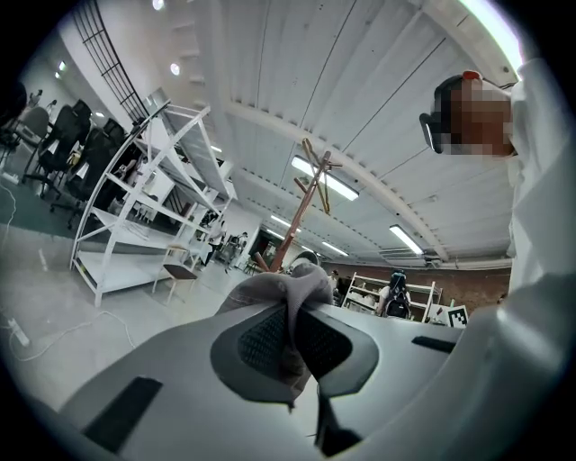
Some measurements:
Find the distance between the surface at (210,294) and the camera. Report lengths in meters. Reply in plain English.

Approximately 2.23 m.

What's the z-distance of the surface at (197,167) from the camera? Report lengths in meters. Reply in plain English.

Depth: 1.97 m.

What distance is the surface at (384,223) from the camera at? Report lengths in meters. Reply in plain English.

Estimated at 2.91 m.

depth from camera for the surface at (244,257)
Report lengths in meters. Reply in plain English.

Maybe 5.68 m.

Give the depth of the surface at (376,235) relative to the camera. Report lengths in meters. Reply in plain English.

The camera is 3.57 m from the surface at (376,235).

